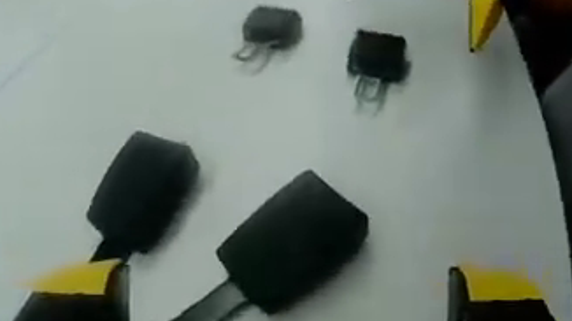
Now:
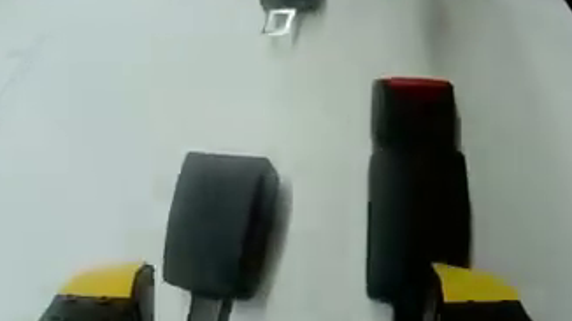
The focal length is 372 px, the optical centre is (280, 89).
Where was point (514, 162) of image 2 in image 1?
[411, 207]
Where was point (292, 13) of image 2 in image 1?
[264, 46]
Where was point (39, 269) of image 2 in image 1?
[6, 197]
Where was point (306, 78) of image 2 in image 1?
[256, 101]
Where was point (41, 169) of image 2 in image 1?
[34, 126]
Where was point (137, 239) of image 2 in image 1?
[84, 191]
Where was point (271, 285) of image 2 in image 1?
[165, 247]
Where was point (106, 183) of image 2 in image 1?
[77, 146]
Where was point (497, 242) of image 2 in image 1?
[365, 271]
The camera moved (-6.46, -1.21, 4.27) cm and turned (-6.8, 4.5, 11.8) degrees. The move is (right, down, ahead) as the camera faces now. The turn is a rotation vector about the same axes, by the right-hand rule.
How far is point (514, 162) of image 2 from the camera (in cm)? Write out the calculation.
Match in image 1: (411, 207)
Lens distortion: too large to triangulate
Estimated depth: about 18.9 cm
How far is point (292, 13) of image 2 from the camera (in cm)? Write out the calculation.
Match in image 1: (264, 46)
Lens distortion: small
Without the rotation = (264, 46) rotated by (6.8, -4.5, -11.8) degrees = (221, 8)
Disparity in x = 221 - 292 = -71 px
Pixels from centre = 221 - 280 = -59 px
Depth = (focal length * move right - pixels from centre * move ahead) / disparity = (372 * (-6.46) - (-59) * 4.27) / (-71) = (-2403.12 - (-251.93)) / (-71) = -2151.19 / (-71) = 30.3 cm
